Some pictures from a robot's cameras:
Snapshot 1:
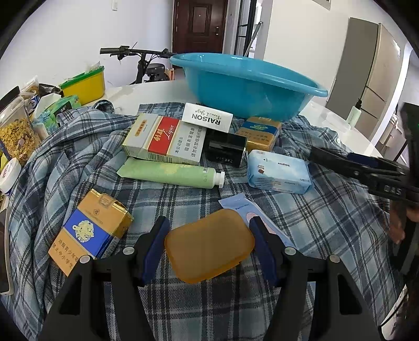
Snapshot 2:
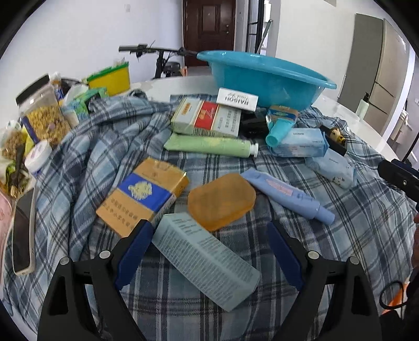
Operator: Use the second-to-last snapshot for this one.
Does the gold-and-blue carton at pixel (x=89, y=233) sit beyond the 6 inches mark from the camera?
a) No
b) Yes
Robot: a) No
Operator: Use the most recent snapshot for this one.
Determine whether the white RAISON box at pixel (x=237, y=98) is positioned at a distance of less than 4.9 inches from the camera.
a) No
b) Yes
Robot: a) No
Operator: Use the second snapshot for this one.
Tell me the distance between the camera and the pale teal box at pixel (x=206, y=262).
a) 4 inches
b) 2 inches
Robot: a) 4 inches
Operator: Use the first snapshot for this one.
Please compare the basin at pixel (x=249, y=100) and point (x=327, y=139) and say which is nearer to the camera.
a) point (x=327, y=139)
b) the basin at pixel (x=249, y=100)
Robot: b) the basin at pixel (x=249, y=100)
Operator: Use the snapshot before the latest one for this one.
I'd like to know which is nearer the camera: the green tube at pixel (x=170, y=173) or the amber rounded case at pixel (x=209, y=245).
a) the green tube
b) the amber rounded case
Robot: b) the amber rounded case
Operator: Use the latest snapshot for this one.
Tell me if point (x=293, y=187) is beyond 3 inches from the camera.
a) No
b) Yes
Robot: b) Yes
